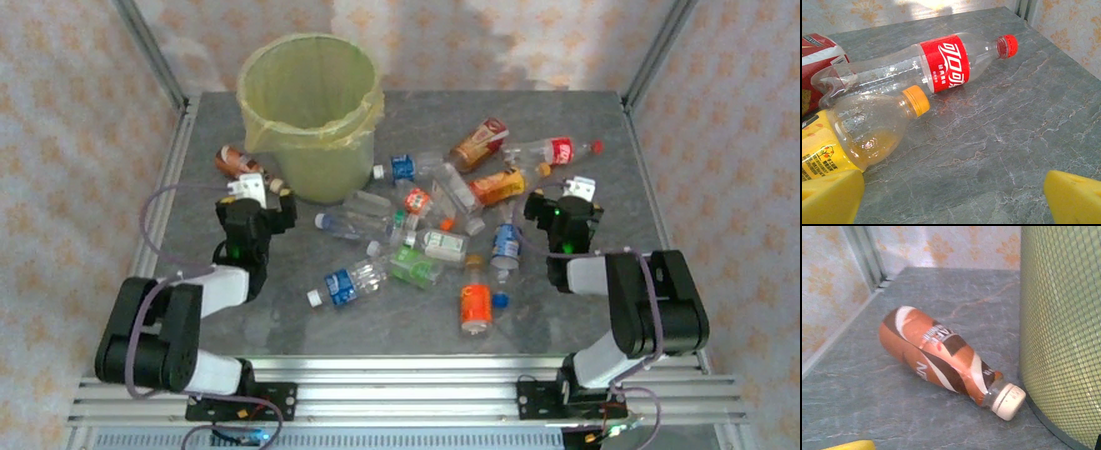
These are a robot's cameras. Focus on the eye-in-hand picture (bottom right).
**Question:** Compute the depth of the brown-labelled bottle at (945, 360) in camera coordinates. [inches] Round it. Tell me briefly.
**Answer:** Relative to the camera, the brown-labelled bottle at (945, 360) sits at a depth of 8 inches.

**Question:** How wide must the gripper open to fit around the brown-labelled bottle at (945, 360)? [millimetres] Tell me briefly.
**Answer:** A grasp on the brown-labelled bottle at (945, 360) requires a jaw opening of about 50 millimetres.

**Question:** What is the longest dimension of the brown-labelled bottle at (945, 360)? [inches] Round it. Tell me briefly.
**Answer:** The actual length of the brown-labelled bottle at (945, 360) is close to 6 inches.

